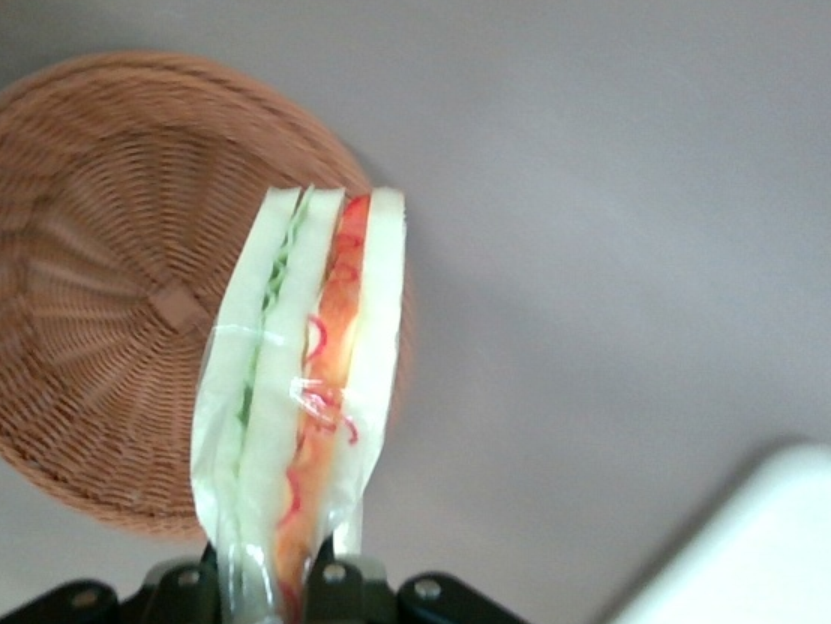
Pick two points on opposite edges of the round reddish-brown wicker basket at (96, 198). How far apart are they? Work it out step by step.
True size ≈ 26.2 cm
Opposite edges: (13, 464), (211, 62)
Size in the image = sqrt((211 - 13)^2 + (464 - 62)^2) = 448 px
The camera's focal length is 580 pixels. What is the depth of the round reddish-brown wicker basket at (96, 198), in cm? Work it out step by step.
Depth = focal length * true size / size in the image = 580 * 26.2 / 448 = 33.9 cm
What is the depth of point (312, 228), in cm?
15.6
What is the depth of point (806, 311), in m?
0.36
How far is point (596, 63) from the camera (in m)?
0.33
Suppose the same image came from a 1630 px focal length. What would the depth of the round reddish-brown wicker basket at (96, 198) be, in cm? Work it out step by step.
Depth = focal length * true size / size in the image = 1630 * 26.2 / 448 = 95.3 cm
